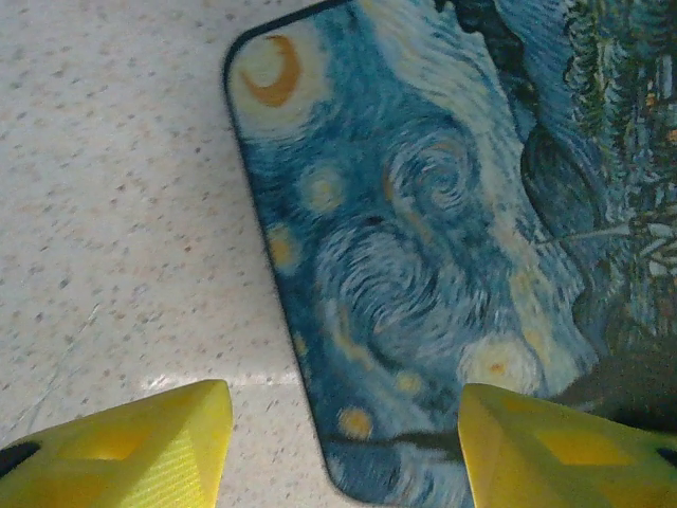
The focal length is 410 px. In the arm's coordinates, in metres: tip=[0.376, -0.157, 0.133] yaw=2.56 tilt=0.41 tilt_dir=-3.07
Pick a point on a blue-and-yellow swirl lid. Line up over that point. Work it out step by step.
Blue-and-yellow swirl lid: at (423, 234)
Going straight down, the gripper lands at: (291, 314)
Offset right in the image ~ 0.040 m
Offset up in the image ~ 0.031 m
Image right, in the arm's axes = (cos(yaw), sin(yaw)) = (cos(2.56), sin(2.56)) = (-0.836, 0.549)
Image up, in the arm's axes = (-sin(yaw), cos(yaw)) = (-0.549, -0.836)
Move = offset right * image right + offset up * image up = 0.040 * (-0.836, 0.549) + 0.031 * (-0.549, -0.836) = (-0.050, -0.004) m
Goal = tip + move = (0.376, -0.157) + (-0.050, -0.004) = (0.326, -0.161) m
Distance to move = sqrt((-0.050)**2 + (-0.004)**2) = 0.050 m
Lined up already (within 0.02 m)? 0.050 >= 0.02, so no
